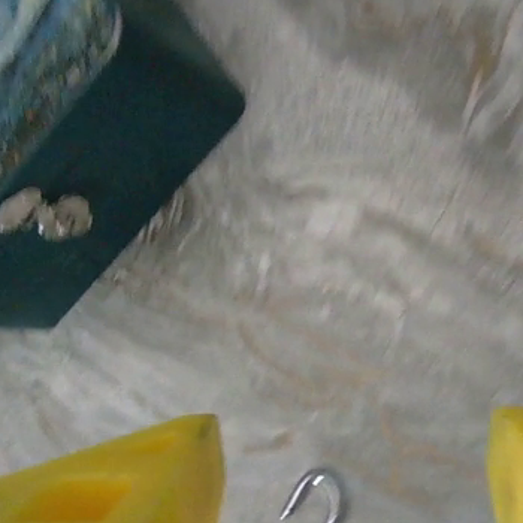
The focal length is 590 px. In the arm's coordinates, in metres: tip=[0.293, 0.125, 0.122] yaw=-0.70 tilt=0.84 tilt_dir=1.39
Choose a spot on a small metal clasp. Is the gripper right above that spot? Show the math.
Small metal clasp: pixel (42, 214)
Where the gripper would land: (519, 404)
Offset right in the picture ≈ -0.172 m
Offset up in the picture ≈ 0.075 m
Picture right, in the arm's axes = (cos(yaw), sin(yaw)) = (cos(-0.70), sin(-0.70)) = (0.765, -0.644)
Picture up, in the arm's axes = (-sin(yaw), cos(yaw)) = (0.644, 0.765)
Move = offset right × picture right + offset up × picture up = -0.172 × (0.765, -0.644) + 0.075 × (0.644, 0.765) = (-0.083, 0.168) m
Target = tip + move = (0.293, 0.125) + (-0.083, 0.168) = (0.210, 0.293) m
Length of the move = √((-0.083)² + 0.168²) = 0.187 m
Lined up (within 0.02 m)? 0.187 ≥ 0.02, so no
